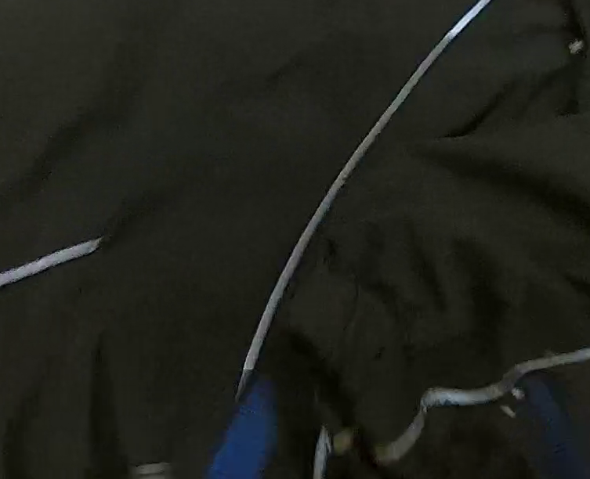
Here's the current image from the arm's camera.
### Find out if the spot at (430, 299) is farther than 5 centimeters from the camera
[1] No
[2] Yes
[2] Yes

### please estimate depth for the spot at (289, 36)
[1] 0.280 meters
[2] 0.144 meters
[2] 0.144 meters

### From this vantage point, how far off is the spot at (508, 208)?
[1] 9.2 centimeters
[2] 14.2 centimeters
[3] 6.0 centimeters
[2] 14.2 centimeters

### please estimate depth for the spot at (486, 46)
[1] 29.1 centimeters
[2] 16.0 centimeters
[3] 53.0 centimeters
[2] 16.0 centimeters

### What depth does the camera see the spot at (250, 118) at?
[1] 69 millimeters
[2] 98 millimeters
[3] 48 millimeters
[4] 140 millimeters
[4] 140 millimeters

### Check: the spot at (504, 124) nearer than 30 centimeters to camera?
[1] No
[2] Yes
[2] Yes

